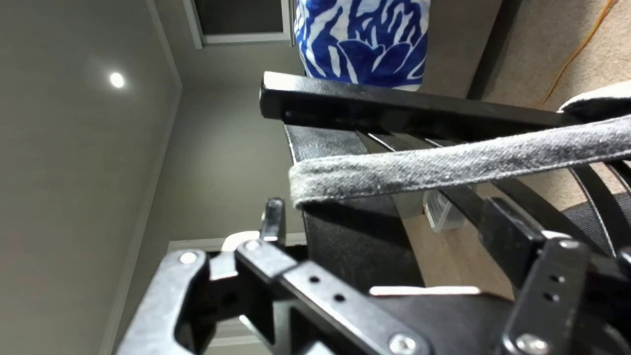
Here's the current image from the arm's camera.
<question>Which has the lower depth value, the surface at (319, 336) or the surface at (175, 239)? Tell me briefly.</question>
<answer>The surface at (319, 336) is nearer the lens.</answer>
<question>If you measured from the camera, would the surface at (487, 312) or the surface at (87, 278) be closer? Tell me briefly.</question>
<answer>The surface at (487, 312), it seems.</answer>
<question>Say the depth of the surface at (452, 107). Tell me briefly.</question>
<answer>0.275 metres or so.</answer>
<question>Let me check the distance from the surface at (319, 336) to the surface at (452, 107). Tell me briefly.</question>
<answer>Best guess: 0.235 metres.</answer>
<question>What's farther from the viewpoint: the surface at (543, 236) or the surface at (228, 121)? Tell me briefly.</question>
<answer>It would be the surface at (228, 121).</answer>
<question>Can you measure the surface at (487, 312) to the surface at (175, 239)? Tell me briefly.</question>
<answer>Around 3.628 metres.</answer>
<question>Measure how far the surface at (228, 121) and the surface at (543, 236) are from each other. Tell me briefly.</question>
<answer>They're about 4.438 metres apart.</answer>
